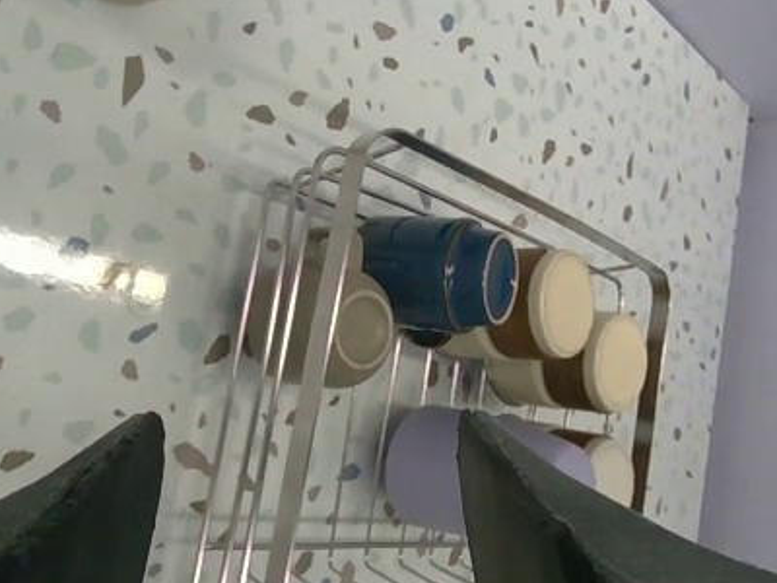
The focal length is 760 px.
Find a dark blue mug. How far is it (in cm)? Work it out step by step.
Location: (447, 273)
Edge pixels: (439, 218), (439, 331)
Apparent size = 331 − 218 = 113 px
Physical size ≈ 6.1 cm
Distance from the camera = focal length × physical size ÷ apparent size = 760 × 6.1 ÷ 113 = 41.0 cm
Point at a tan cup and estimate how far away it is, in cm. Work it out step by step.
Location: (556, 302)
Edge pixels: (541, 249), (541, 358)
Apparent size = 358 − 249 = 109 px
Physical size ≈ 6.3 cm
Distance from the camera = focal length × physical size ÷ apparent size = 760 × 6.3 ÷ 109 = 43.9 cm
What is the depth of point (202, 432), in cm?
40.8
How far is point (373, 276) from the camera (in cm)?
41.8
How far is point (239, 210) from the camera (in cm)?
42.0
